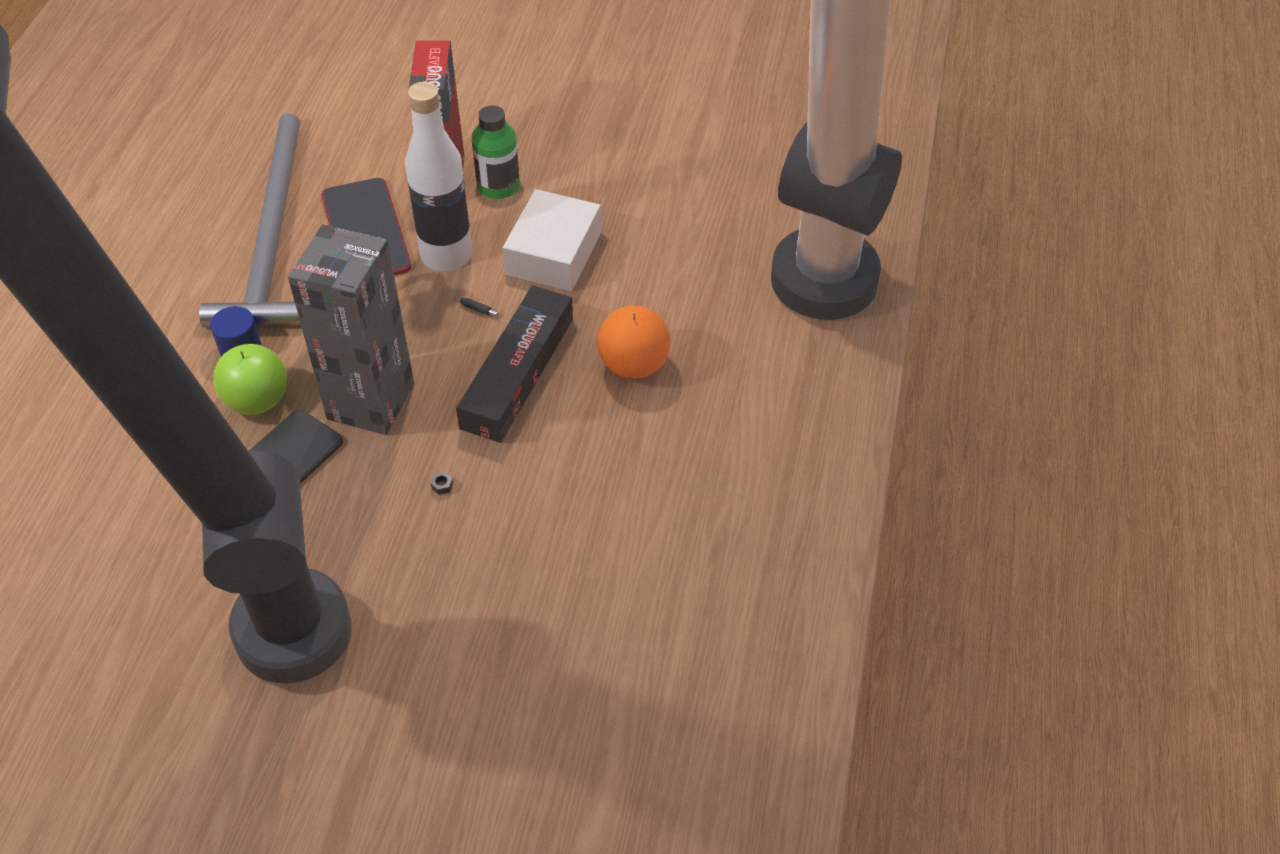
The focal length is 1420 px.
Question: Between the hammer near (268, 238) and the box near (353, 327), which is nearer the lens?
Answer: box

Question: Say which is more distant from the camera: the spot at pixel (655, 801) or the nut near (441, 478).
Answer: nut near (441, 478)

Question: At what distance from the camera does the cylinder near (233, 328) appear (meters)? Roughly is fine. Digits only.
Answer: 1.5

